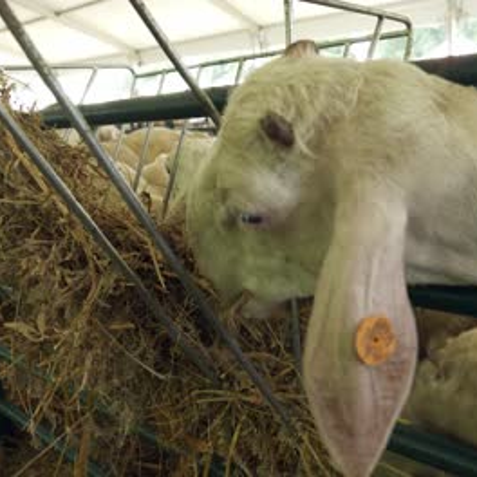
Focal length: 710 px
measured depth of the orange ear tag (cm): 44.5
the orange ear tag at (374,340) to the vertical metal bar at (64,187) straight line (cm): 28.7
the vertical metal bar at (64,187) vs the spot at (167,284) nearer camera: vertical metal bar at (64,187)
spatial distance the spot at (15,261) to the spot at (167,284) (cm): 15.1
